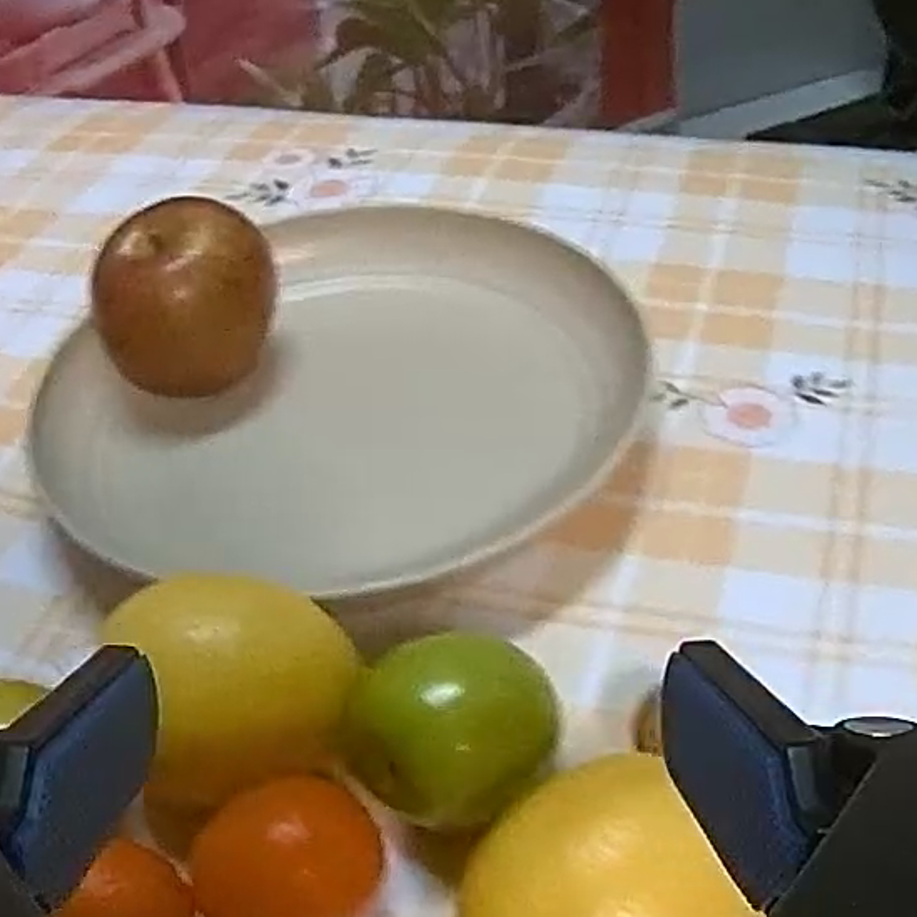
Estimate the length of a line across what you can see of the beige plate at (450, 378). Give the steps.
True size ≈ 19.4 cm
Edges: (30, 451), (650, 358)
Apparent size = √((650 - 30)² + (451 - 358)²) = 627 px
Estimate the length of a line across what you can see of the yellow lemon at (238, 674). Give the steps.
True size ≈ 4.9 cm
Edges: (208, 575), (270, 778)
Apparent size = √((270 - 208)² + (778 - 575)²) = 212 px
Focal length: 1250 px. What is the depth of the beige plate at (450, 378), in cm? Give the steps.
Distance from the camera = focal length × true size / apparent size = 1250 × 19.4 / 627 = 38.7 cm
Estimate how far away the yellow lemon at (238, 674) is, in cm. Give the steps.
Distance from the camera = focal length × true size / apparent size = 1250 × 4.9 / 212 = 28.9 cm
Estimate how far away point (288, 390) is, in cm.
41.7
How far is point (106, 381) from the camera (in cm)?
41.7
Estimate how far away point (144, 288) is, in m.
0.390
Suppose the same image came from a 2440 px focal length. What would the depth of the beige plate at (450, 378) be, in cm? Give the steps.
Distance from the camera = focal length × true size / apparent size = 2440 × 19.4 / 627 = 75.5 cm
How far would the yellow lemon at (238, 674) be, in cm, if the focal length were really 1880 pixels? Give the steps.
Distance from the camera = focal length × true size / apparent size = 1880 × 4.9 / 212 = 43.5 cm
